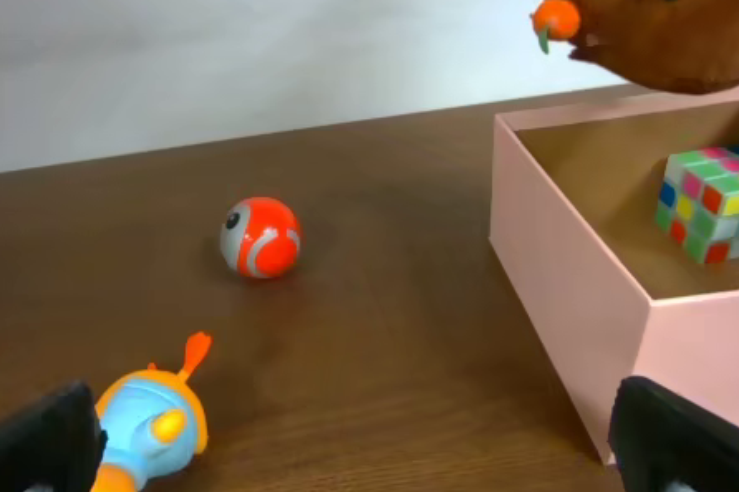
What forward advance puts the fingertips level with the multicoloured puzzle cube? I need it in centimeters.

23.2

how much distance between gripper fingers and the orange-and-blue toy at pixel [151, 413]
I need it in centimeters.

19.0

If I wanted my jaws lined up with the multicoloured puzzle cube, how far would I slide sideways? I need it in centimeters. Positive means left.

-22.8

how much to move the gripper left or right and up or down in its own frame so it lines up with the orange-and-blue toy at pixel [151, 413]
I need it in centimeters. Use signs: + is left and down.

(9.7, 11.8)

